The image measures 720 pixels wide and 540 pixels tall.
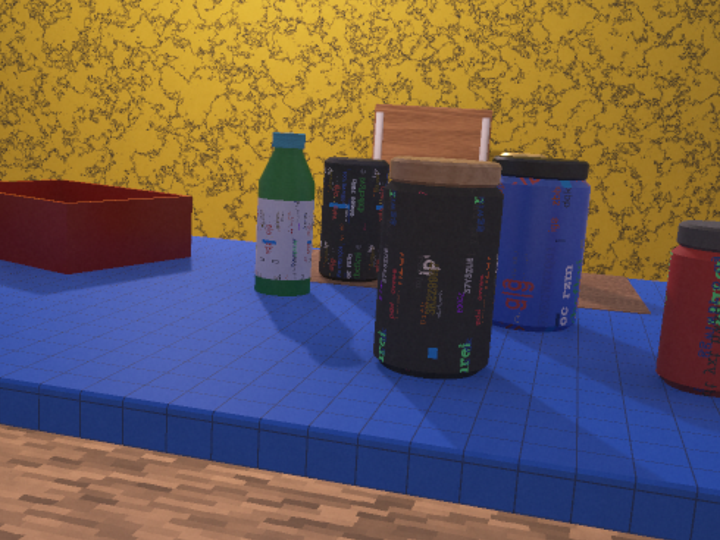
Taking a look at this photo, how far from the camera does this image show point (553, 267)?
675mm

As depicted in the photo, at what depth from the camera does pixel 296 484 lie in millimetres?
1820

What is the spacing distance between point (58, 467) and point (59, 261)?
117.1 cm

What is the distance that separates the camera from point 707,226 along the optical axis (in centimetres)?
53.3

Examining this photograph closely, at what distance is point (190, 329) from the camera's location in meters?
0.63

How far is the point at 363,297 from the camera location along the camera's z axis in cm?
78.4

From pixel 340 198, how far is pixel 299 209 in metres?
0.09

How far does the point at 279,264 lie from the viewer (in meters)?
0.76

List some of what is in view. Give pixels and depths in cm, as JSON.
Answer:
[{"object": "bin", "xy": [63, 225], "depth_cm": 79.7}, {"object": "can", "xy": [351, 217], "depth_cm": 83.5}, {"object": "jar", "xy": [438, 266], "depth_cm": 52.4}, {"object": "bottle", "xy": [285, 220], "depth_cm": 75.3}]

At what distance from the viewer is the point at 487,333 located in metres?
0.55

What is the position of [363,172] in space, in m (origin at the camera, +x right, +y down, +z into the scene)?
(0.003, -0.096, 0.828)

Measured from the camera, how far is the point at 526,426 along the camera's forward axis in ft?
1.53

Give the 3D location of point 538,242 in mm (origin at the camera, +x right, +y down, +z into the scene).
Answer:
(141, -21, 670)

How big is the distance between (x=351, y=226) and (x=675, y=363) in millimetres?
371
